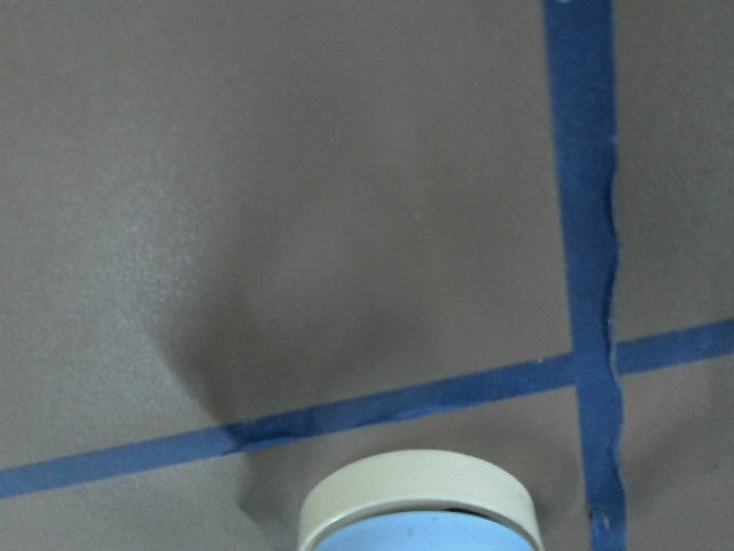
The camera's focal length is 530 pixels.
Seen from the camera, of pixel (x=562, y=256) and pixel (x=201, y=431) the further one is pixel (x=201, y=431).
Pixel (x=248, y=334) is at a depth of one hundred fifteen millimetres.
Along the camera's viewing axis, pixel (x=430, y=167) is ninety-five millimetres out.
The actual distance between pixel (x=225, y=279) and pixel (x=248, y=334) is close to fourteen millimetres.
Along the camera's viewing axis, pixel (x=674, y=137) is ninety-two millimetres out.
